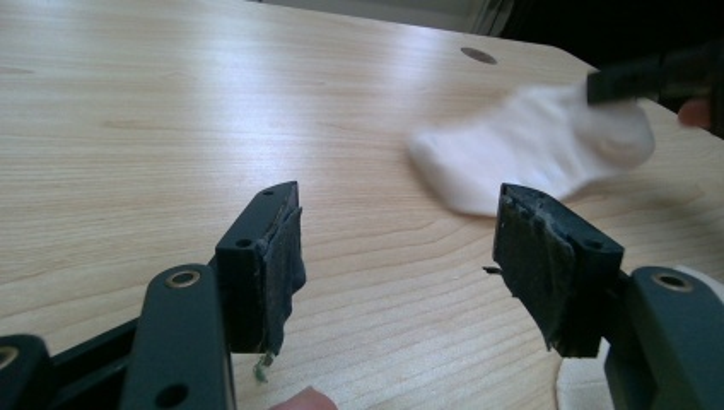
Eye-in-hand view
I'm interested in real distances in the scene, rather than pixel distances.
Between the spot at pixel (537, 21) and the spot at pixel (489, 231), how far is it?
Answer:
~125.9cm
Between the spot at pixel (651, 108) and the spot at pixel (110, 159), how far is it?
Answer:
~60.4cm
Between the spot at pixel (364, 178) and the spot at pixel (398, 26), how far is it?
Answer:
~34.2cm
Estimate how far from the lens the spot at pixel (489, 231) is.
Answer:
~20.1cm
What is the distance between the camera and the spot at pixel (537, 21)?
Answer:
~118.7cm
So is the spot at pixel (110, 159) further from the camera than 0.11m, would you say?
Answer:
yes
